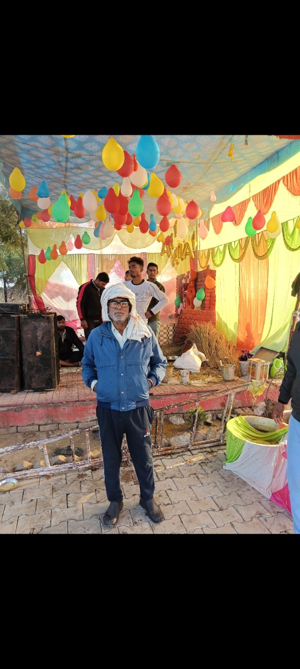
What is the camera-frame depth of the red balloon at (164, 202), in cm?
469.5
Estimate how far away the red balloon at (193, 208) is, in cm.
513.3
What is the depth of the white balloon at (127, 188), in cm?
445.3
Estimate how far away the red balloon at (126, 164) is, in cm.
369.9
